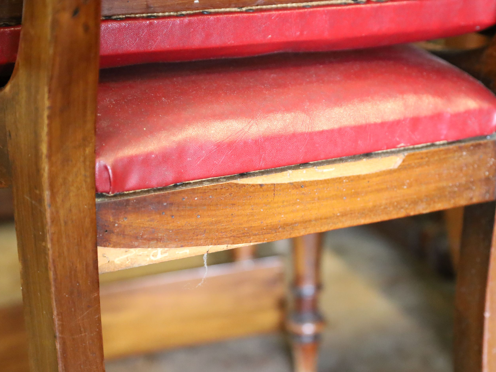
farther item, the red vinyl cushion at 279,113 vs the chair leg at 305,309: The chair leg
